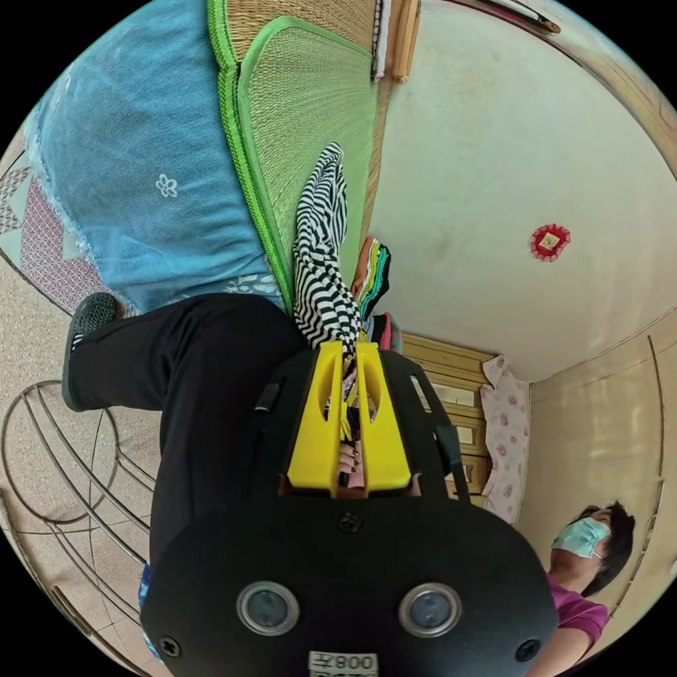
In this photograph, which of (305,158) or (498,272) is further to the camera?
(498,272)

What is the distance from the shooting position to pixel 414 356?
232.0 cm

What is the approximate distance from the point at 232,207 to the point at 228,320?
128 millimetres

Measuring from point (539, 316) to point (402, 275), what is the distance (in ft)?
4.502

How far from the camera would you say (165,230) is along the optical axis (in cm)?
19.8

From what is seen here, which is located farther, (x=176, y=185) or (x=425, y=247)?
(x=425, y=247)

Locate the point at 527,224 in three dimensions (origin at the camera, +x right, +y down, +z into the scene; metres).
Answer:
(1.168, -0.738, 1.009)

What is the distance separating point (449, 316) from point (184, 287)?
2169mm

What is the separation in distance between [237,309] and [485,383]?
2.677 metres

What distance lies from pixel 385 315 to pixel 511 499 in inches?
90.84

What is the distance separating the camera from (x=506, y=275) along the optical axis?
139.9cm

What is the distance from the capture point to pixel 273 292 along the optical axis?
31.2cm

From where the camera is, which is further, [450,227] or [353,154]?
[450,227]

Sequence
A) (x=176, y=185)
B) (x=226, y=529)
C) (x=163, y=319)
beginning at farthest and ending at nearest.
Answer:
1. (x=163, y=319)
2. (x=176, y=185)
3. (x=226, y=529)

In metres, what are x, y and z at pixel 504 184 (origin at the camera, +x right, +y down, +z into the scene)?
(0.910, -0.880, 0.878)

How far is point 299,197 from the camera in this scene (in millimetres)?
285

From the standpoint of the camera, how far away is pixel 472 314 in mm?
1887

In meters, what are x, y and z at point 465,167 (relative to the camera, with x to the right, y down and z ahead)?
(0.670, -0.939, 0.902)

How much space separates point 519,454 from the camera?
5.569 ft

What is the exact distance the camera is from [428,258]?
1530 millimetres

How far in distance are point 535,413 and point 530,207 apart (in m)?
2.897

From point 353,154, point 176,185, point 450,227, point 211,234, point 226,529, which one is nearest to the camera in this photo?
point 226,529

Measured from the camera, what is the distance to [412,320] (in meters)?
2.240
